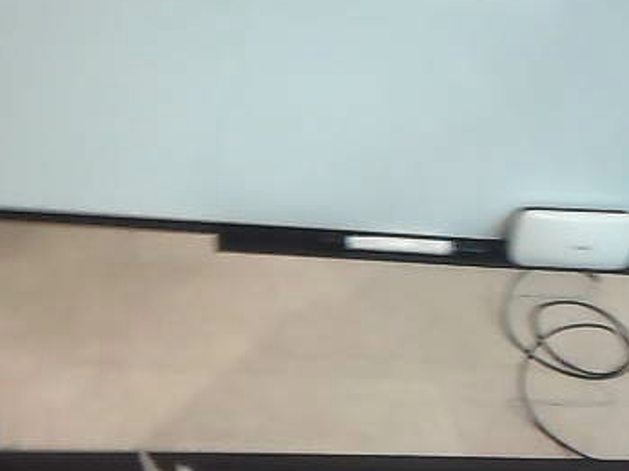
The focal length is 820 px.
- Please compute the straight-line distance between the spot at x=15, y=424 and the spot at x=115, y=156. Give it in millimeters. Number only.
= 858
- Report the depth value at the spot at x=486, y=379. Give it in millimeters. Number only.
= 1705
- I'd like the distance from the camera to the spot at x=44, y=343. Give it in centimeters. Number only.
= 162.4
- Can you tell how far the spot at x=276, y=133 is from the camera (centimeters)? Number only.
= 77.8
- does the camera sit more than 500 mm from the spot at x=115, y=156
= yes
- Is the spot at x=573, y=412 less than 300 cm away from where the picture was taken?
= yes
